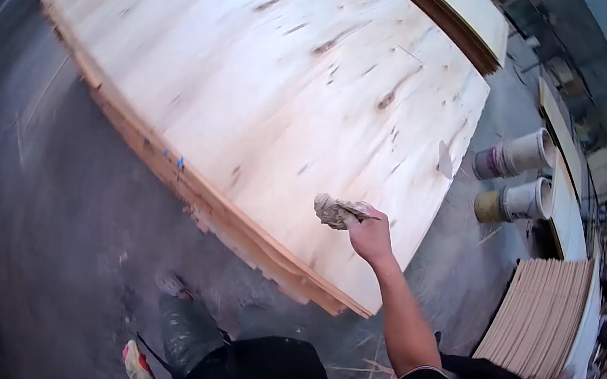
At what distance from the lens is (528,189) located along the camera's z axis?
4.056 ft

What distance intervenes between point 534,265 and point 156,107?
2.80 m

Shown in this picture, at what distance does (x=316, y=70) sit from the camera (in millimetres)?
719

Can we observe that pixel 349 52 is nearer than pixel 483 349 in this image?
Yes

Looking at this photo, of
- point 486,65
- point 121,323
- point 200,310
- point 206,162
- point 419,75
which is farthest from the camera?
point 486,65

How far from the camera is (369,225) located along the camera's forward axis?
43.3 cm

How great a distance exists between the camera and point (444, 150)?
0.81 meters

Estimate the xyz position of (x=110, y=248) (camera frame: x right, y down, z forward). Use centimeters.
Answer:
(-110.8, 31.6, 110.4)

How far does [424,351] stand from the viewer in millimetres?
342

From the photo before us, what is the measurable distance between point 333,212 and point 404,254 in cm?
36.3

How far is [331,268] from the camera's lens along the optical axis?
0.65m

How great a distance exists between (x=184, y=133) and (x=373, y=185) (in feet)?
1.78

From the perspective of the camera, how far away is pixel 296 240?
25.08 inches

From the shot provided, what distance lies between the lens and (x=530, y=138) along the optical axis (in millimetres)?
1199

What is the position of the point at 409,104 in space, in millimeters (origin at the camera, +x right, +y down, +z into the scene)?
(367, -304, 798)

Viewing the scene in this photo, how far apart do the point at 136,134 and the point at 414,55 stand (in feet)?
3.39

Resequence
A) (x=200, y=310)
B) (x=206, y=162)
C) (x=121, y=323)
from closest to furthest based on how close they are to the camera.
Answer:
(x=206, y=162) < (x=200, y=310) < (x=121, y=323)

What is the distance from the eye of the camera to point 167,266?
1149 mm

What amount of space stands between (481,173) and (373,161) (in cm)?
169.1

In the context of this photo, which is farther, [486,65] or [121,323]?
[486,65]

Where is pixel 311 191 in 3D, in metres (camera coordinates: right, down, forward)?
(0.021, 0.006, 0.668)

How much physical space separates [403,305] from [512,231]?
233.8 centimetres
